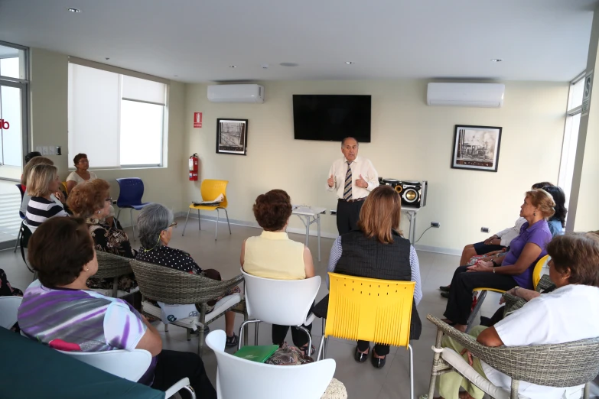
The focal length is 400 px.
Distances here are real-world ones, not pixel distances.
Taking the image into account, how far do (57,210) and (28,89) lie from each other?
2.77 meters

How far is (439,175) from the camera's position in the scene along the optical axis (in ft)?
21.0

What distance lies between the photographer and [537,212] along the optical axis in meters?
3.07

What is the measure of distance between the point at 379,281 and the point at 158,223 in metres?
1.39

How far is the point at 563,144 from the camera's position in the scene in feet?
18.8

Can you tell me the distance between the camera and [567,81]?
18.5 ft

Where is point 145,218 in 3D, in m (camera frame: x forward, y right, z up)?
(2.50, -0.95, -0.12)

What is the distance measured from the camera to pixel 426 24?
143 inches

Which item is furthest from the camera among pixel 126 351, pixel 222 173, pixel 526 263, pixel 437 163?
pixel 222 173

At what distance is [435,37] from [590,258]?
2.99 metres

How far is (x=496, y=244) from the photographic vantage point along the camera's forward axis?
409cm

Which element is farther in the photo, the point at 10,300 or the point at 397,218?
the point at 397,218

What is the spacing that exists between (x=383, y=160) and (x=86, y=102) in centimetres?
484

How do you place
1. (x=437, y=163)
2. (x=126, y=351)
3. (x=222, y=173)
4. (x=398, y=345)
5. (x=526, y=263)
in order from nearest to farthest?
(x=126, y=351) < (x=398, y=345) < (x=526, y=263) < (x=437, y=163) < (x=222, y=173)

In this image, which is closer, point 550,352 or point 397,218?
point 550,352

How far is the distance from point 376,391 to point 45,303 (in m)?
2.00

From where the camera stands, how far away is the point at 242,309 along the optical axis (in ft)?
8.93

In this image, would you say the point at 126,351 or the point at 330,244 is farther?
the point at 330,244

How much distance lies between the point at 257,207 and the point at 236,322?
1.44 meters

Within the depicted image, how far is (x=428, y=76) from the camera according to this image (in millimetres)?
5969

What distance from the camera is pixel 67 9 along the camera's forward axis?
12.5 ft

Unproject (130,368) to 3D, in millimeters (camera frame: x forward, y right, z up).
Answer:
(1492, -626, -625)

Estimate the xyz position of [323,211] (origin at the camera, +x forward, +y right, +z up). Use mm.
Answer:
(5602, 330, -165)
